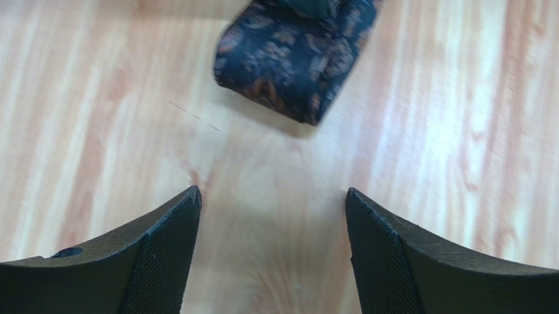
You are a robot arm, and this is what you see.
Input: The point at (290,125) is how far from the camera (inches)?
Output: 6.3
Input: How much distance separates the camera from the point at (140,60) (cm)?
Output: 17.2
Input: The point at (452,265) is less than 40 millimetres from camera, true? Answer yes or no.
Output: no
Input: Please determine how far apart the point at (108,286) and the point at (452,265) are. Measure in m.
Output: 0.074
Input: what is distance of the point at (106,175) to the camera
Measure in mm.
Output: 166
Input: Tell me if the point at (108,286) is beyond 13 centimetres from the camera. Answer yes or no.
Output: no
